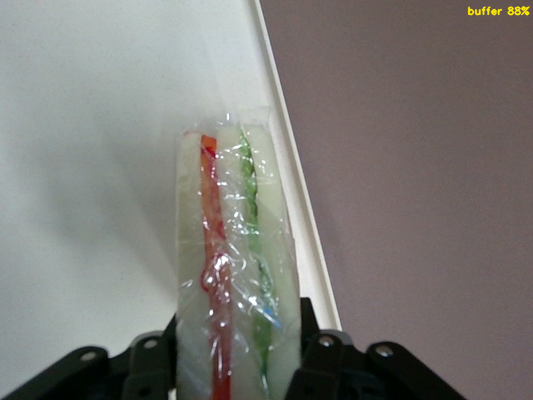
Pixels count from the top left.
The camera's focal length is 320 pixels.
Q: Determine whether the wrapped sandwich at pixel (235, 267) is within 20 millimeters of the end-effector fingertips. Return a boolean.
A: False
